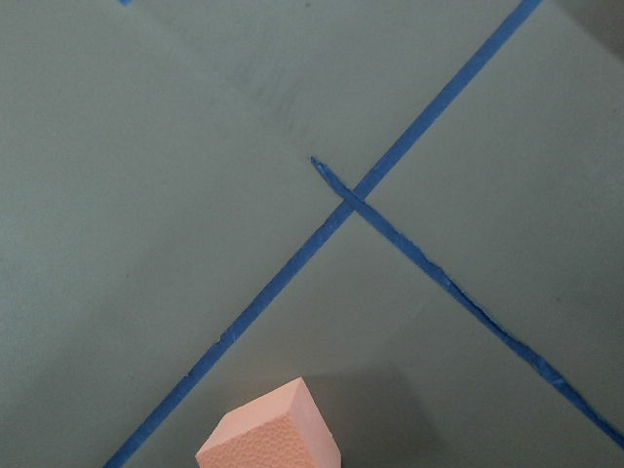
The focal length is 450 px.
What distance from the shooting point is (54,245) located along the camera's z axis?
0.320 metres

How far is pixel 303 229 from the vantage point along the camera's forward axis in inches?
12.10

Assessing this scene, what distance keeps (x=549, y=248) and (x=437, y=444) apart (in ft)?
0.492

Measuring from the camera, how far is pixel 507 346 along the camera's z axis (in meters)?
0.299

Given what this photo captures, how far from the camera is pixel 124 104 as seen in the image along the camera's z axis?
31.4 cm

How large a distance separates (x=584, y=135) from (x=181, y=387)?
0.318 meters

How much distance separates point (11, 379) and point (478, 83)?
1.262ft

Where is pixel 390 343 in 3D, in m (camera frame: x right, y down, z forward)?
(0.052, 0.072, 0.305)

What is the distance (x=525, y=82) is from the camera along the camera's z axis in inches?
11.63

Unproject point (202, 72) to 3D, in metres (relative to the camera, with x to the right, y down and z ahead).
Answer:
(-0.075, -0.112, 0.310)

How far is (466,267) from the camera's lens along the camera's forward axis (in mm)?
300

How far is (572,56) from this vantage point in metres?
0.293

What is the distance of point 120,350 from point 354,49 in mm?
262

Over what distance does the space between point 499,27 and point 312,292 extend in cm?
21.3

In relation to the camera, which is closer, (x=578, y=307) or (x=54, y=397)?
(x=578, y=307)

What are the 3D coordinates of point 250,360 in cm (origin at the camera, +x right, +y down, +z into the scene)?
(-4.3, 8.5, 31.2)

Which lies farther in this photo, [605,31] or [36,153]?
[36,153]

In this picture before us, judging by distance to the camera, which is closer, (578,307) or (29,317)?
(578,307)

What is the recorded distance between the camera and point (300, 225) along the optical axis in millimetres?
308

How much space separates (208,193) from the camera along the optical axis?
1.022 feet

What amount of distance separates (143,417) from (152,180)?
166mm
